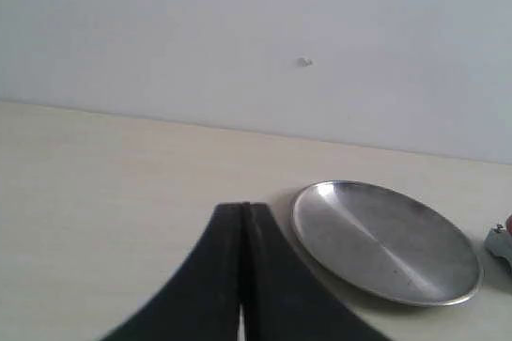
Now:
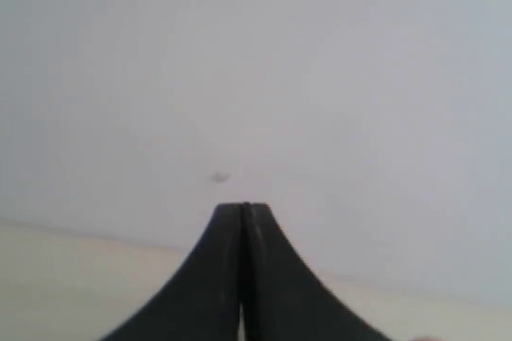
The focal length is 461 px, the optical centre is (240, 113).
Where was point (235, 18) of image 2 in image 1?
out of view
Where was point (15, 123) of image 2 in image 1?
[89, 22]
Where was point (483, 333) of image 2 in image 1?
out of view
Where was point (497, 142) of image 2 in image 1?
out of view
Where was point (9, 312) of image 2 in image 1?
[107, 195]
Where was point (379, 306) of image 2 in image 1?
[465, 191]
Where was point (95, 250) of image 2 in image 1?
[177, 142]
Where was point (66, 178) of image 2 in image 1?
[143, 75]
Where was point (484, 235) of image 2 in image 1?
out of view
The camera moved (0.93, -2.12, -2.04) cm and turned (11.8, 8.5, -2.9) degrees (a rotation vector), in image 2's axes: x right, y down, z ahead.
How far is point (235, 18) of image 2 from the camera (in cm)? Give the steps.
Same point in image 1: out of view, so can't triangulate
Depth ≈ 62.9 cm
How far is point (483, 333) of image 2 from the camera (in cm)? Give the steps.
Same point in image 1: out of view, so can't triangulate
Depth ≈ 69.3 cm
